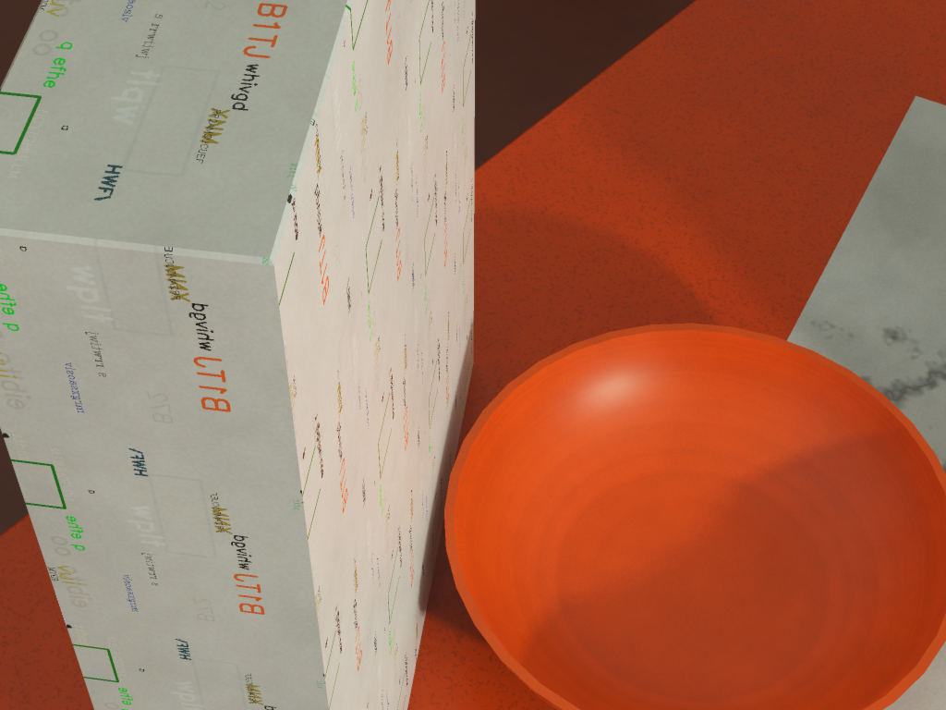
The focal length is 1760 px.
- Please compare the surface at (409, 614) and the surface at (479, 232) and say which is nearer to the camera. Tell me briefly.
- Looks like the surface at (409, 614).
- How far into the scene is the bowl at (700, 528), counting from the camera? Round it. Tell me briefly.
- Estimated at 0.58m.
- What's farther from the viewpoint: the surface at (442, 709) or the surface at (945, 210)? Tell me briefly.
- My answer is the surface at (945, 210).
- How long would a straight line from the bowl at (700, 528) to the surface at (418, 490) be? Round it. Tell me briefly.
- Approximately 0.12m.
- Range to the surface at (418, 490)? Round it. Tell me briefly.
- 0.50m from the camera.
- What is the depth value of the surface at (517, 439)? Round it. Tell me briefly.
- About 0.57m from the camera.
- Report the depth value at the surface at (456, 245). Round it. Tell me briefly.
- Approximately 0.53m.
